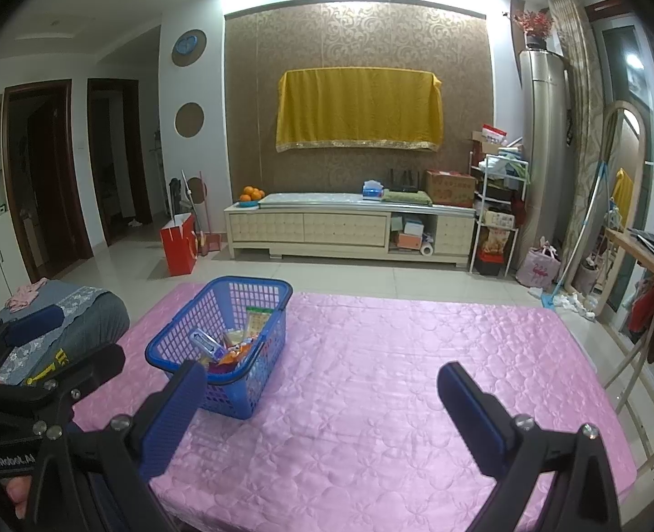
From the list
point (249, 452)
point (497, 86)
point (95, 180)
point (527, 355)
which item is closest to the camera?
point (249, 452)

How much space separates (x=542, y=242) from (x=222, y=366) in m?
2.02

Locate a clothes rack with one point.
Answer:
(651, 319)

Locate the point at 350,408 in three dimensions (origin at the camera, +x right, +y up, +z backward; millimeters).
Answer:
(38, -226, -401)

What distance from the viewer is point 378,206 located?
169.5 centimetres

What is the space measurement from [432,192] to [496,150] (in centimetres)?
56.2

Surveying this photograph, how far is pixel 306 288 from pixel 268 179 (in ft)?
3.32

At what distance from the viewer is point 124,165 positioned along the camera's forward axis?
2.94 m

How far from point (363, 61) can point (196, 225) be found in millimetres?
1856

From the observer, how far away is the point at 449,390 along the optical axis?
95 mm

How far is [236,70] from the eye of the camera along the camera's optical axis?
1710mm

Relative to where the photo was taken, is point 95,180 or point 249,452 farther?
point 95,180

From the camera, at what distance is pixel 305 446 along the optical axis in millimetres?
335

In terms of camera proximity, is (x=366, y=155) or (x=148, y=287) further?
(x=366, y=155)

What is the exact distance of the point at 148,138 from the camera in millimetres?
2745

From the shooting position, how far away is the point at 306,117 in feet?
5.77

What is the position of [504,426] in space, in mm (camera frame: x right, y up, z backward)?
(56, -49, -63)

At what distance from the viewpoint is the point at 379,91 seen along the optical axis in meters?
1.63

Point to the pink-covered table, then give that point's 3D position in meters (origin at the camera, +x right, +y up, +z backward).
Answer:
(411, 383), at (0.151, -0.206, -0.444)
